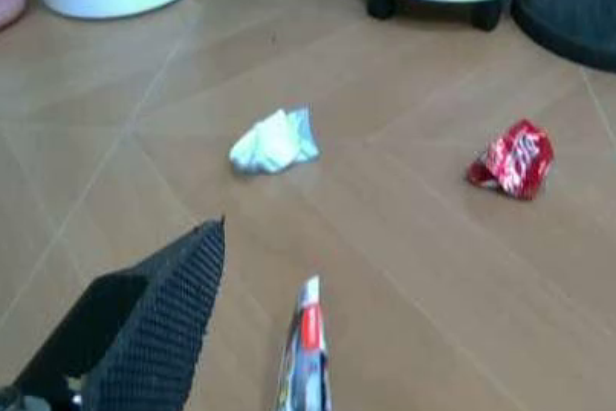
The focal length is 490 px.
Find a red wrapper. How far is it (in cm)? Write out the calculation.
Pixel: (514, 164)
Opposite edges: (488, 146), (545, 172)
Apparent span = √((545 − 488)² + (172 − 146)²) = 63 px
True span ≈ 8.3 cm
Depth = focal length × true span / apparent span = 490 × 8.3 / 63 = 64.6 cm
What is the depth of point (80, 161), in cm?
74.8
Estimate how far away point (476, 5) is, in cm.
104.4
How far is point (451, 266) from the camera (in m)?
0.624
